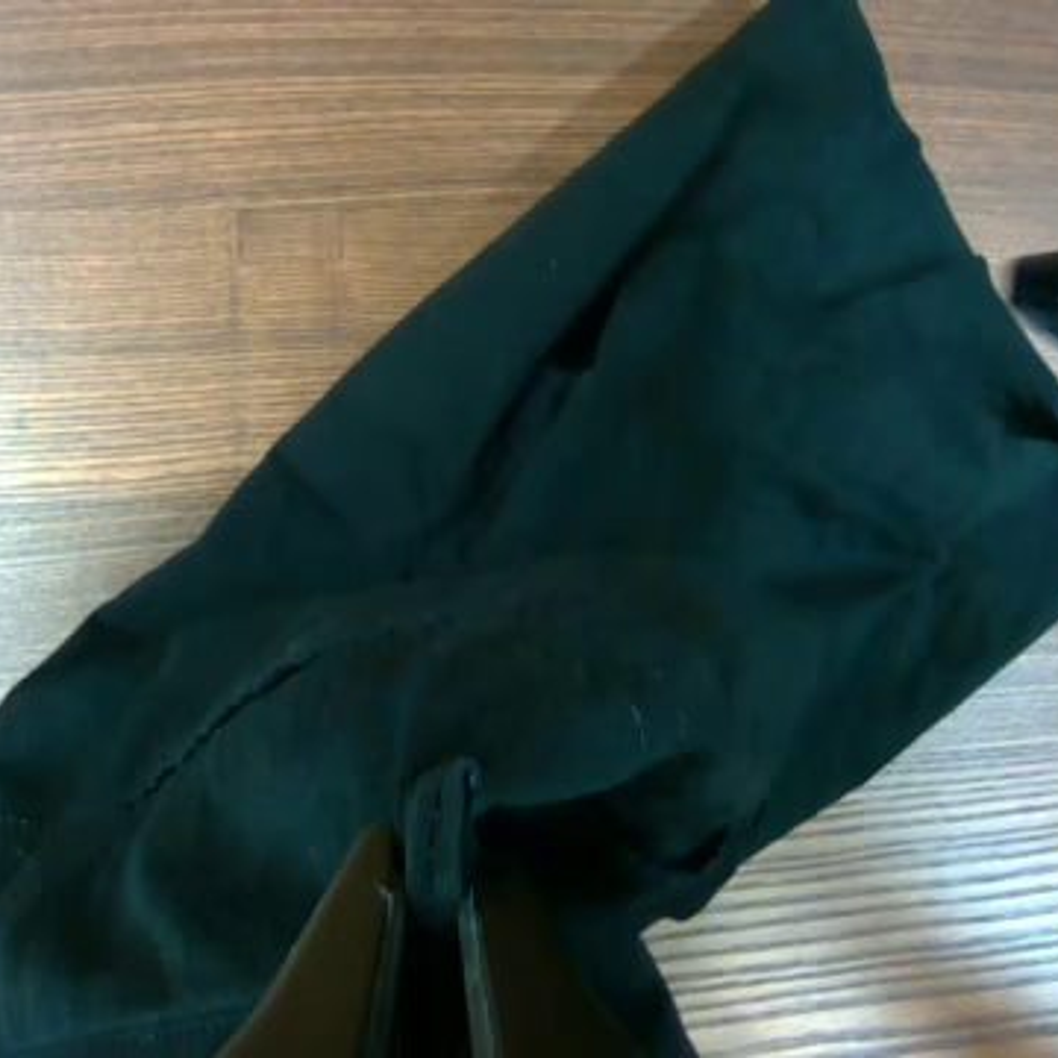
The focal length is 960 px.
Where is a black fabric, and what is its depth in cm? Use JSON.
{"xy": [697, 498], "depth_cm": 36.3}
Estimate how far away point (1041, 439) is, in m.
0.38
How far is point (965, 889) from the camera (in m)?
0.40
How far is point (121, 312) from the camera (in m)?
0.34
